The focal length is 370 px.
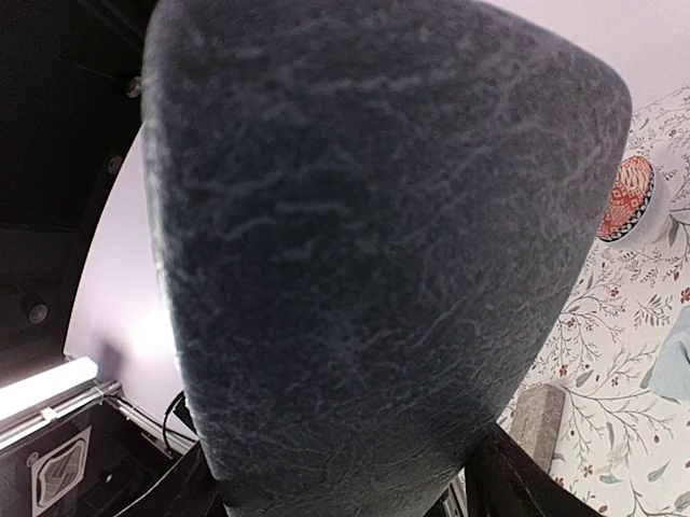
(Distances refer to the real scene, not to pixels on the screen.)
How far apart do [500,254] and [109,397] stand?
98.7 centimetres

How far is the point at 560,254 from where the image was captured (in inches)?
2.24

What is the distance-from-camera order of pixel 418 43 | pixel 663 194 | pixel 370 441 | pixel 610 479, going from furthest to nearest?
1. pixel 663 194
2. pixel 610 479
3. pixel 370 441
4. pixel 418 43

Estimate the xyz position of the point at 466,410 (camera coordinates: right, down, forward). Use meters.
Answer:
(0.025, 0.032, 0.069)

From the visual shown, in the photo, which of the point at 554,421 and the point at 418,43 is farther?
the point at 554,421

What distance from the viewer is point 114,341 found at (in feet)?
2.532

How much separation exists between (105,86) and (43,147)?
1.799ft

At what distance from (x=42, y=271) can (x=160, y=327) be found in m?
2.152

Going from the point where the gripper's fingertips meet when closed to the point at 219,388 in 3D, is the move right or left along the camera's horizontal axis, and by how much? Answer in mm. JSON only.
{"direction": "left", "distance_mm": 20}

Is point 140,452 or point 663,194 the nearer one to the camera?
point 663,194

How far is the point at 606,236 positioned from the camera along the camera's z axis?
1.166 ft

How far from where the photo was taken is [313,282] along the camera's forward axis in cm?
4.5

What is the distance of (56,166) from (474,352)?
262.7 cm

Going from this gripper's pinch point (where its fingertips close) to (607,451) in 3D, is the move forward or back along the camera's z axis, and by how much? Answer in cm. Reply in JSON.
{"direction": "forward", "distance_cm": 18.2}

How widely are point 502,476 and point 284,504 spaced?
0.048m

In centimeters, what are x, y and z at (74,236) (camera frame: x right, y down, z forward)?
(-205.4, -15.2, 225.0)

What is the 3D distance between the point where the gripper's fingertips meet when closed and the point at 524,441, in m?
0.401

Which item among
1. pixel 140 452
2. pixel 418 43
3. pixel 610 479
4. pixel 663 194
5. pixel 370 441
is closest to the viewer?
pixel 418 43

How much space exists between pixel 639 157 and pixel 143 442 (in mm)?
1152

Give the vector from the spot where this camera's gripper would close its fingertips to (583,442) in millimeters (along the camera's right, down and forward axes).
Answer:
(264, 156, 224)

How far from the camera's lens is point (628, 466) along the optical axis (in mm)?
238

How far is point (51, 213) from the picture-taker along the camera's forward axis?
6.309 ft

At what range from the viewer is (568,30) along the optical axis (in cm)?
41.8

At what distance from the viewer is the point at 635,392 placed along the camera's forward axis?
281 mm

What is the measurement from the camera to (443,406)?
0.214ft

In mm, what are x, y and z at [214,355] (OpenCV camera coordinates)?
(-18, 14, 47)

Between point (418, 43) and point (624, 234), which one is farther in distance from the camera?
point (624, 234)
